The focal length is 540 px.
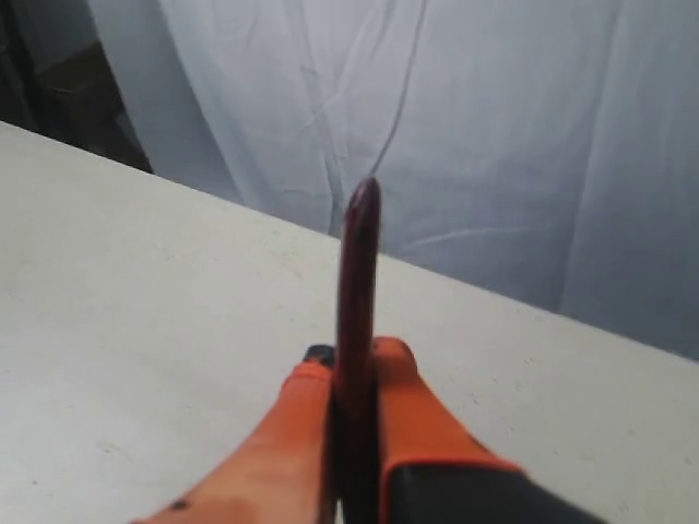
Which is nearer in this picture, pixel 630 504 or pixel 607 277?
pixel 630 504

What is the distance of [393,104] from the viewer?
0.493m

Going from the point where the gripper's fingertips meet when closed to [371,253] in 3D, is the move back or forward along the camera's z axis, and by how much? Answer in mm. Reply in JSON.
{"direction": "back", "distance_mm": 29}

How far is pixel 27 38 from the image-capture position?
778 mm

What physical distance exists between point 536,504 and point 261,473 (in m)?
0.034

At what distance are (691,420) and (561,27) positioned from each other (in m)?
0.256

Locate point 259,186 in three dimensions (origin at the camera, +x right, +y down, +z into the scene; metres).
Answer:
(-0.115, -0.070, 0.697)

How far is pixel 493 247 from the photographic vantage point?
508 millimetres

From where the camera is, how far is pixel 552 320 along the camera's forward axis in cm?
34.8

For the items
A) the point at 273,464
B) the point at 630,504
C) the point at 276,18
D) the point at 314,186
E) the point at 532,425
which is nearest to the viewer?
the point at 273,464

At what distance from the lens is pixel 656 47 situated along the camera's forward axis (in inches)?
13.39

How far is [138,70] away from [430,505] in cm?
73.5

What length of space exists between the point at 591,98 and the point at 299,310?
0.253 meters

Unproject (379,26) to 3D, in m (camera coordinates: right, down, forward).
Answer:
(0.027, -0.181, 0.458)

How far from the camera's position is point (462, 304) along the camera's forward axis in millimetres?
368

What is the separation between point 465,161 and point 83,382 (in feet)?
1.119

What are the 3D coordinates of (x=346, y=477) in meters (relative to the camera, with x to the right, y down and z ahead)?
(0.000, 0.041, 0.093)

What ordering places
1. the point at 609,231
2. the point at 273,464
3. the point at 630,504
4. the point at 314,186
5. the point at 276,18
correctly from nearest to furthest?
the point at 273,464 → the point at 630,504 → the point at 609,231 → the point at 276,18 → the point at 314,186

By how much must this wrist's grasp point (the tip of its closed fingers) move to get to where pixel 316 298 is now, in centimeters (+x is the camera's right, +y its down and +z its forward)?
(-2.5, 0.8, 26.6)

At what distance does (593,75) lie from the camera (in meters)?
0.372

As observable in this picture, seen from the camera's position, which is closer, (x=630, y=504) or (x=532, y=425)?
(x=630, y=504)

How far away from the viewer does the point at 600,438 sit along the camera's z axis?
27.7cm

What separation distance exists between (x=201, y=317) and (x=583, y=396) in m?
0.248

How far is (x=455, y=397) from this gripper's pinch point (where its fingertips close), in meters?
0.201

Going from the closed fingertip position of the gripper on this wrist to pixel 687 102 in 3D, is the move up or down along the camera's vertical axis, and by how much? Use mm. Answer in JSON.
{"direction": "up", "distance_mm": 122}

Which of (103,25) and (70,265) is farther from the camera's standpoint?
(103,25)

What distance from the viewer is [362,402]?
0.091 m
